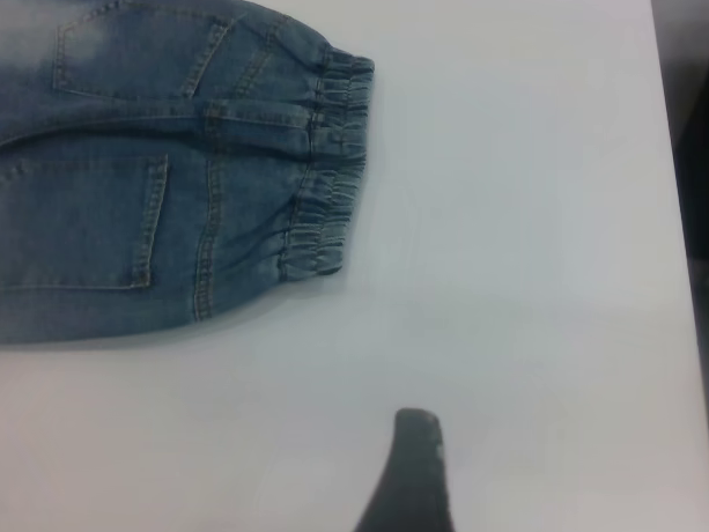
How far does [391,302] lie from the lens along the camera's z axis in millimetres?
458

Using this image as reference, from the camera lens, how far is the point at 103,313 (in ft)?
1.462

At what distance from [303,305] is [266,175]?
0.355 feet

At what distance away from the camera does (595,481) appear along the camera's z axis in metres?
0.398

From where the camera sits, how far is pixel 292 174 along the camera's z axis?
1.658 feet

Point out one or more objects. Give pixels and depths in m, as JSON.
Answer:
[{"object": "waistband", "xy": [333, 170], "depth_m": 0.507}]

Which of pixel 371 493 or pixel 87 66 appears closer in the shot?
pixel 371 493

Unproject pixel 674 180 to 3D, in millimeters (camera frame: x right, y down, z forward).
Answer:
(234, -62, 519)

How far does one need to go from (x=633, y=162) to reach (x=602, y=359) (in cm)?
16.9

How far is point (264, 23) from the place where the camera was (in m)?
0.584

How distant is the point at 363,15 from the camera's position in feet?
2.007

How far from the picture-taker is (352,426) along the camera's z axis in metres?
0.413

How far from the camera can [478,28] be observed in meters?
0.604

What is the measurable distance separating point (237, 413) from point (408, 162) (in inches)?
8.83

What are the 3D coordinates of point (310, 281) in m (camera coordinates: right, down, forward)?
(-0.029, 0.010, 0.465)

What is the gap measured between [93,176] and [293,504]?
27.5 cm

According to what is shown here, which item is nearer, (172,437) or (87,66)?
(172,437)
